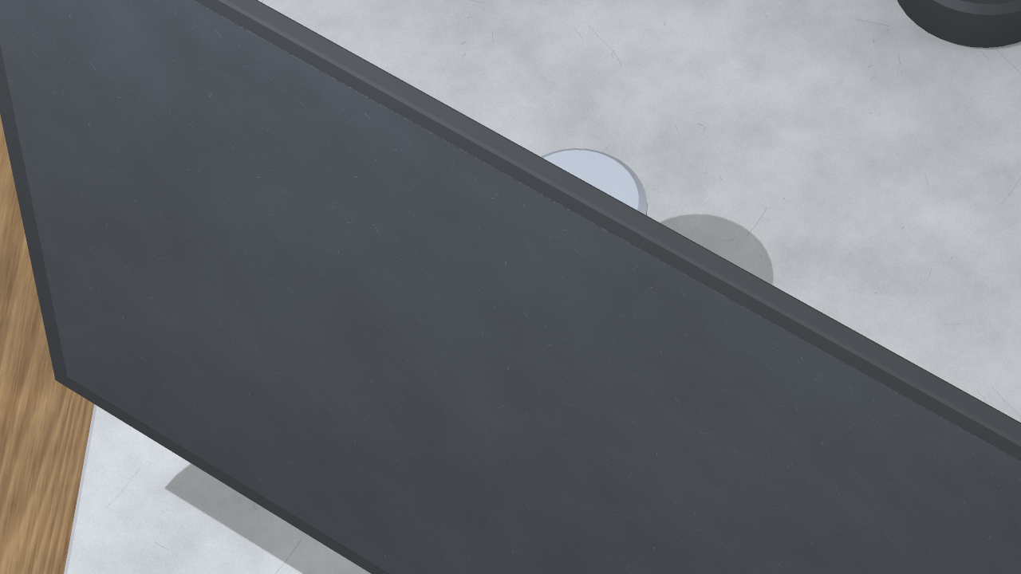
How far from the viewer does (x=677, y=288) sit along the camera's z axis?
124.3 centimetres

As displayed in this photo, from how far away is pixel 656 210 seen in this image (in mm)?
1856

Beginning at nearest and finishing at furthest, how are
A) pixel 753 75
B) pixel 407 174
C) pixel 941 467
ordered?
pixel 941 467 → pixel 407 174 → pixel 753 75

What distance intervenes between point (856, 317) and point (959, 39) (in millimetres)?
183

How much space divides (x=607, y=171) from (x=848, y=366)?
51.7 cm

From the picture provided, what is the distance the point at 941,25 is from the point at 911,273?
0.495ft

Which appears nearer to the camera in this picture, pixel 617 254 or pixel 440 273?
pixel 617 254

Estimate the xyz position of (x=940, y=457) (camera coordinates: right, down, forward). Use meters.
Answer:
(0.144, 0.057, 1.217)

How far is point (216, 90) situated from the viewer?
4.407 ft

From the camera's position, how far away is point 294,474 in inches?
60.75

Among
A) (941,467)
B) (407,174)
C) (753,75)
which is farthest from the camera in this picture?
(753,75)

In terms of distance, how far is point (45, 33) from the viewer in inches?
54.89

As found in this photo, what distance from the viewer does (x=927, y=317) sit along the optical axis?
1816mm

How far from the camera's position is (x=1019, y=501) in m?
1.207

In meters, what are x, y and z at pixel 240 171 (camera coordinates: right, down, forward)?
(-0.102, -0.044, 1.377)

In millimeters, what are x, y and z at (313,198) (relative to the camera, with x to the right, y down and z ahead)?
(-74, -33, 1357)

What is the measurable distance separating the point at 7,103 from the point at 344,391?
178 mm

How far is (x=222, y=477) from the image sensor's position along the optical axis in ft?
5.225

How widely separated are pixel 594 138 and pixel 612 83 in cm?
3.7

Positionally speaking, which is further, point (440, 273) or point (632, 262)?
point (440, 273)

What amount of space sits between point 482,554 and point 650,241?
0.946ft

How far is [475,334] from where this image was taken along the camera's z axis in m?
1.355
